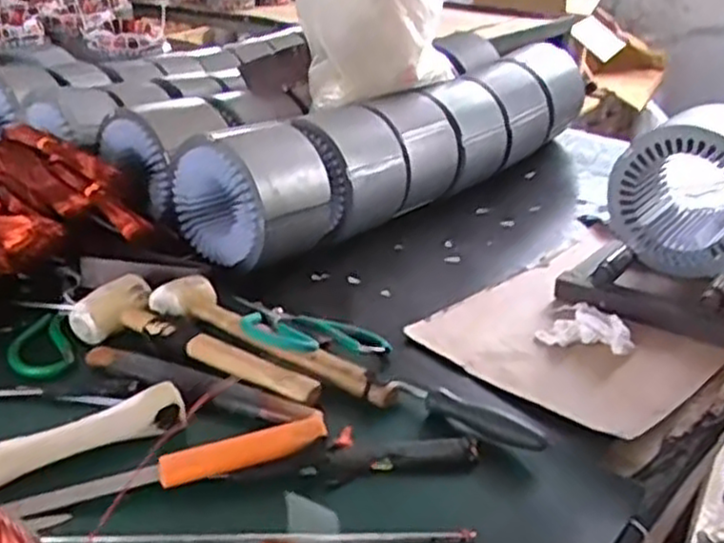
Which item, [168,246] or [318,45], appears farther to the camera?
[318,45]

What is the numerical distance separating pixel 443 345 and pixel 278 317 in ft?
0.531

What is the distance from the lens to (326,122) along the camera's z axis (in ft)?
3.417

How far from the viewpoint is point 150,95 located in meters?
1.132

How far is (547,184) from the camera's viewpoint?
1.227 metres

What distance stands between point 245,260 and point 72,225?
0.639 ft

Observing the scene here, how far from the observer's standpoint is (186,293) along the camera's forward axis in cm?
74.1

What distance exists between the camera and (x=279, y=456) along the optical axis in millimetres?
545

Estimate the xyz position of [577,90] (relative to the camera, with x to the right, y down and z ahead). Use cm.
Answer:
(37.3, -31.4, 128.9)

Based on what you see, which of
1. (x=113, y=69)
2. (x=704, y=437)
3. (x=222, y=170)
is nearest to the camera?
(x=704, y=437)

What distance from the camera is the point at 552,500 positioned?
0.531 metres

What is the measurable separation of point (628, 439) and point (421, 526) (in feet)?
0.595

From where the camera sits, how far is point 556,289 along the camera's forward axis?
828mm

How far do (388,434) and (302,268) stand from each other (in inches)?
12.08

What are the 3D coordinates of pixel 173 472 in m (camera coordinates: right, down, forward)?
(-0.132, 0.141, 0.538)

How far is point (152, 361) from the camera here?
67.5 centimetres

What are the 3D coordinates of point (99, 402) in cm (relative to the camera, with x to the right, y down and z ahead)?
(-21.6, 10.8, 63.6)

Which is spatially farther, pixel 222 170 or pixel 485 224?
pixel 485 224

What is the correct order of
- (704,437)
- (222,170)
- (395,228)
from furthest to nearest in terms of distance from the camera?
(395,228)
(222,170)
(704,437)

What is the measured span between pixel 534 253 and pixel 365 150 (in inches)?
10.57

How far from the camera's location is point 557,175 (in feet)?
4.220

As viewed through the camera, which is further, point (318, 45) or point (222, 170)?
point (318, 45)

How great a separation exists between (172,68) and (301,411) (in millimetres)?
891
